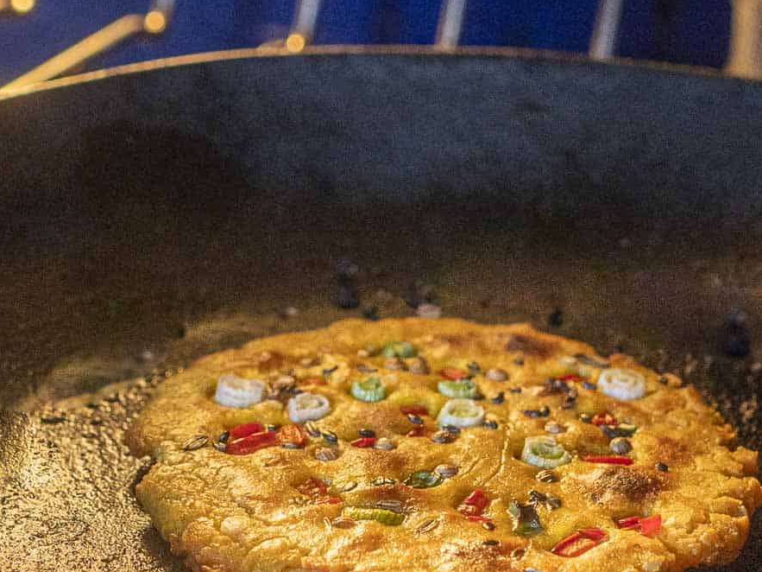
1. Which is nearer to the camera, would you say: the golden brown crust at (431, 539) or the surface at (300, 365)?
The golden brown crust at (431, 539) is closest.
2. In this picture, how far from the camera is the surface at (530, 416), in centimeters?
50.5 centimeters from the camera.
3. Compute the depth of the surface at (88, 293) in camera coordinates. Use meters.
About 0.547 meters.
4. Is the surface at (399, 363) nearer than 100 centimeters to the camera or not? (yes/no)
Yes.
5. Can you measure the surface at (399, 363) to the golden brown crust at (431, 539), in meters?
Straight line: 0.088 meters.
